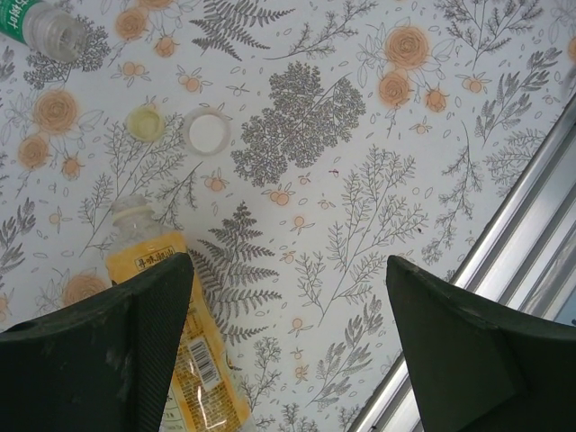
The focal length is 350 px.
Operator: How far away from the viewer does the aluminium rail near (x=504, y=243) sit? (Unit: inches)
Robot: 12.2 in
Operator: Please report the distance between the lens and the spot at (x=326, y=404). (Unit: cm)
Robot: 30.4 cm
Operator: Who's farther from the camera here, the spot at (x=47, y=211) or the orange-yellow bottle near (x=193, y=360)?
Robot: The spot at (x=47, y=211)
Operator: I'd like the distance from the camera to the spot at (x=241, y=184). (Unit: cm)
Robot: 31.4 cm
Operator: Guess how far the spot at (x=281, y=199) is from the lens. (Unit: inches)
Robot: 12.3 in
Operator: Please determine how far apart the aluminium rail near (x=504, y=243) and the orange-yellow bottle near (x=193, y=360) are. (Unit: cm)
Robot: 27.7 cm
